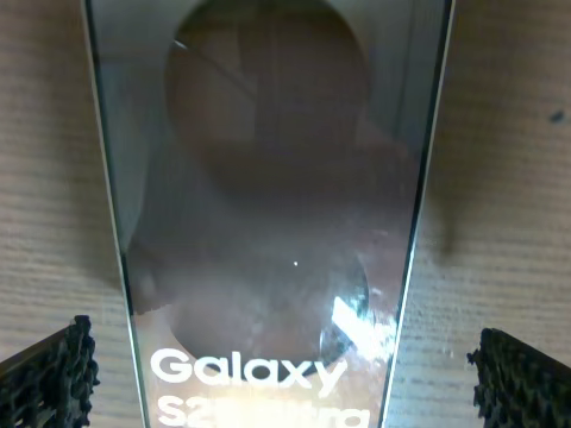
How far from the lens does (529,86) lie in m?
0.095

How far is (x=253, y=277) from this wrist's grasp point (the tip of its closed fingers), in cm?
2.1

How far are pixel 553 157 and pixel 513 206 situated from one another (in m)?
0.016

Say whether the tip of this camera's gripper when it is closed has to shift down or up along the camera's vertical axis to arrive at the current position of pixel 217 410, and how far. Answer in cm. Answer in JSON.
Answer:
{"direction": "down", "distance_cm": 2.7}

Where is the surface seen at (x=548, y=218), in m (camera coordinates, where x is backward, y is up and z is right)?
(-0.107, -0.001, 0.075)

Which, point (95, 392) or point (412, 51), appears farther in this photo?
point (95, 392)

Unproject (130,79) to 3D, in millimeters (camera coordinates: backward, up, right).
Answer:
(-85, 30, -34)

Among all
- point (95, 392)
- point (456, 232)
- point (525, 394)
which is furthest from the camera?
point (95, 392)

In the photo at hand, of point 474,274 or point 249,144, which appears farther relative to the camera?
point 474,274

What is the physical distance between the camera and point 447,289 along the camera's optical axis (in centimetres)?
11.6

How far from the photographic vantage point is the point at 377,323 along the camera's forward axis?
0.108 meters

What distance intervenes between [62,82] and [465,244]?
4.52 inches

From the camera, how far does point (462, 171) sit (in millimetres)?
102

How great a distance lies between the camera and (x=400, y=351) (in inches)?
4.87

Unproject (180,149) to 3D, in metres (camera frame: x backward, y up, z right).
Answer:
(-0.091, 0.015, -0.024)

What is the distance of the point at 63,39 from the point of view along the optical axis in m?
0.091

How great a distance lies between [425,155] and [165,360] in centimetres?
9.2

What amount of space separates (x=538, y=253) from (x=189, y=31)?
0.365 ft

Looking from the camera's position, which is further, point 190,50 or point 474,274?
point 474,274

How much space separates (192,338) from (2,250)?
59 mm

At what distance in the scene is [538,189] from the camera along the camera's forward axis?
10.4 cm

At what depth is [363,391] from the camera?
117 mm

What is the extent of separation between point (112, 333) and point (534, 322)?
0.133 metres

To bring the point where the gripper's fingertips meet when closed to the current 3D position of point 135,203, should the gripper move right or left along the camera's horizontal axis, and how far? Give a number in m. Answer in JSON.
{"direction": "left", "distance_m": 0.038}

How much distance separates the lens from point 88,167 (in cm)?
10.2

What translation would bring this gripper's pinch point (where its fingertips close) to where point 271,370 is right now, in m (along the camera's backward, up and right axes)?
(-0.017, -0.012, -0.005)

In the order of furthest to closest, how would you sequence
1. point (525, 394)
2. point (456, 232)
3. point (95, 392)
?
point (95, 392), point (456, 232), point (525, 394)
